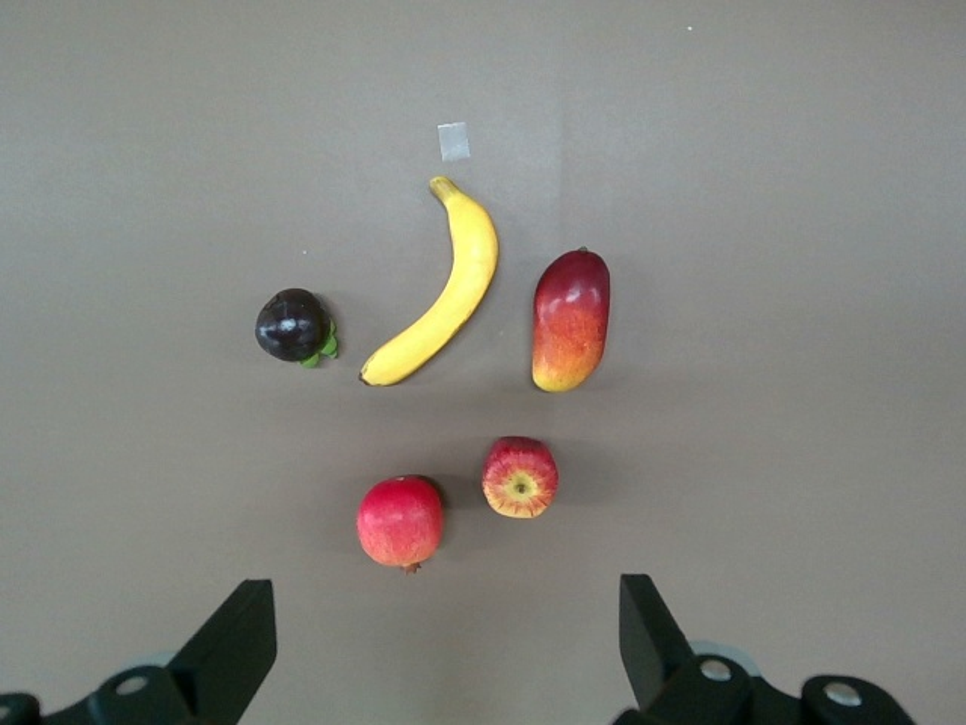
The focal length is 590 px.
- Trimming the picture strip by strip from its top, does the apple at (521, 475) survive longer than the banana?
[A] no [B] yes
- B
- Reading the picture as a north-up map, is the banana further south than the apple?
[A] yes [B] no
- B
